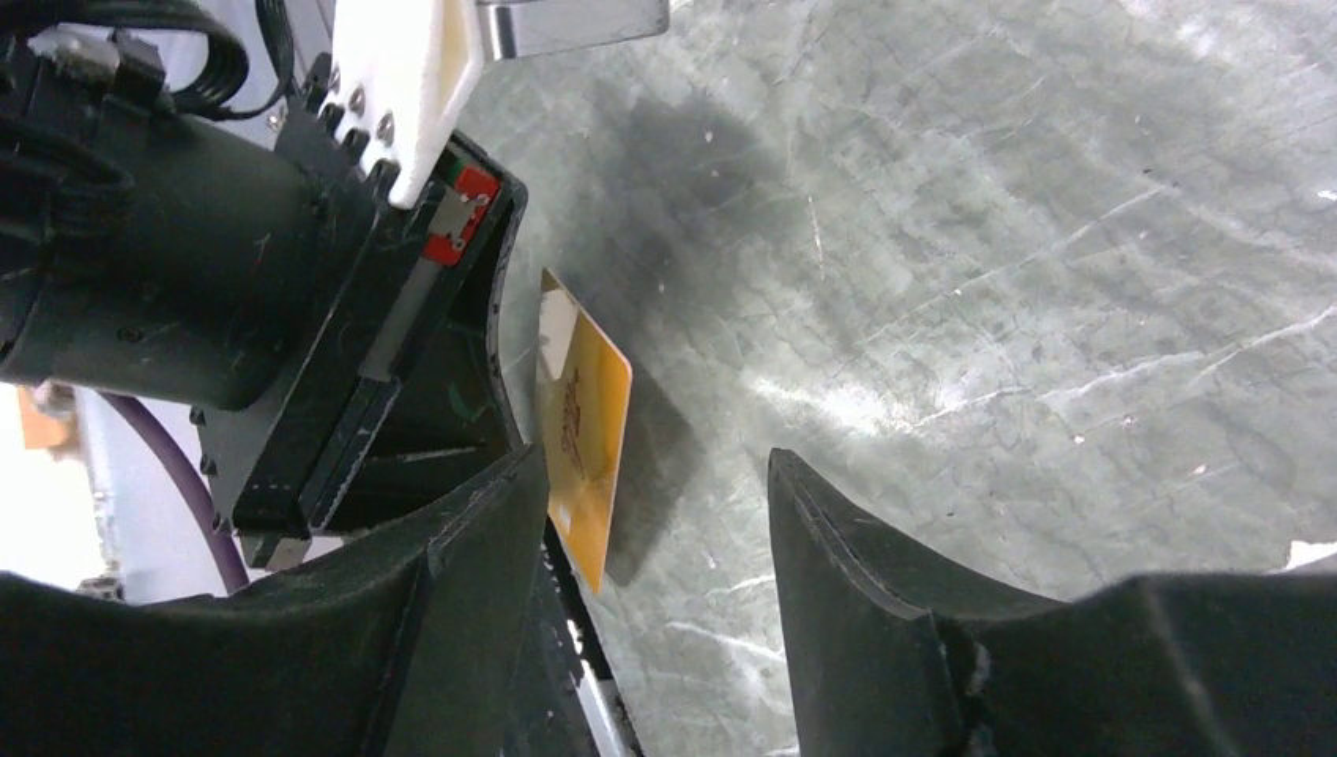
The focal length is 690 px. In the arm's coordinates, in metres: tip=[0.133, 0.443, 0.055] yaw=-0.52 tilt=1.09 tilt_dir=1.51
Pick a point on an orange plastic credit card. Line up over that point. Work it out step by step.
Orange plastic credit card: at (582, 390)
Spot straight below the gripper: (760, 452)
Offset right in the image ≈ -0.055 m
Offset up in the image ≈ 0.017 m
Image right, in the arm's axes = (cos(yaw), sin(yaw)) = (cos(-0.52), sin(-0.52)) = (0.868, -0.497)
Image up, in the arm's axes = (-sin(yaw), cos(yaw)) = (0.497, 0.868)
Move = offset right * image right + offset up * image up = -0.055 * (0.868, -0.497) + 0.017 * (0.497, 0.868) = (-0.039, 0.042) m
Target = tip + move = (0.133, 0.443) + (-0.039, 0.042) = (0.094, 0.485) m
Distance to move = sqrt((-0.039)^2 + 0.042^2) = 0.057 m
Lined up already (within 0.02 m)? 0.057 >= 0.02, so no
